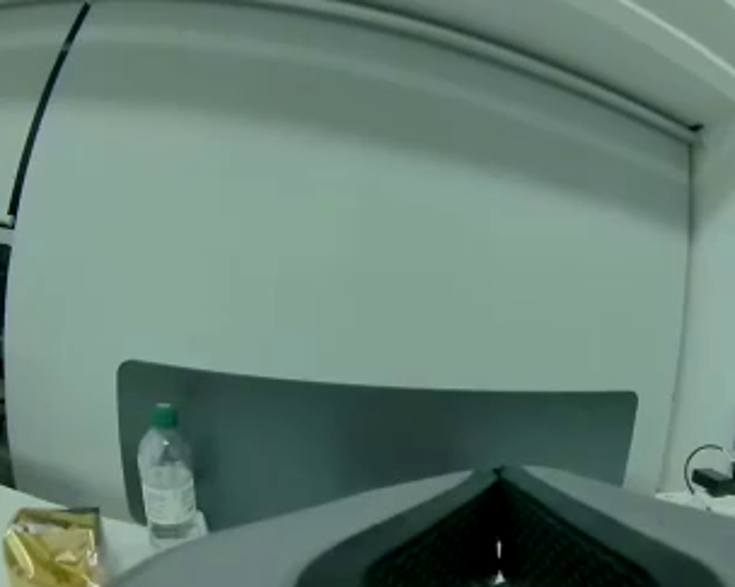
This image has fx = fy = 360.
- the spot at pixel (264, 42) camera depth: 78 cm
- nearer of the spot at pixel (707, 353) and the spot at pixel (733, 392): the spot at pixel (733, 392)
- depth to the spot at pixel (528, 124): 79 cm
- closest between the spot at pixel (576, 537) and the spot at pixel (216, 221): the spot at pixel (576, 537)
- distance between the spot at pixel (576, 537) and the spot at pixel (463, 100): 91 cm
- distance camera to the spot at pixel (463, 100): 79 cm
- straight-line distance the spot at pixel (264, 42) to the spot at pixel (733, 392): 146 cm
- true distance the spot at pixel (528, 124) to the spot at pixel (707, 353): 82 cm
